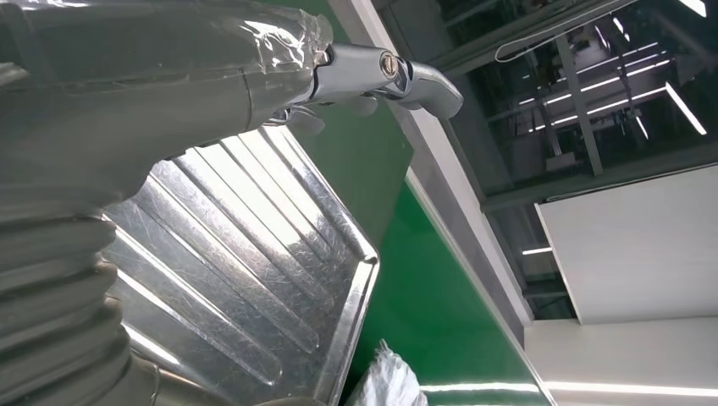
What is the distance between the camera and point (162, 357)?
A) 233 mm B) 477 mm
A)
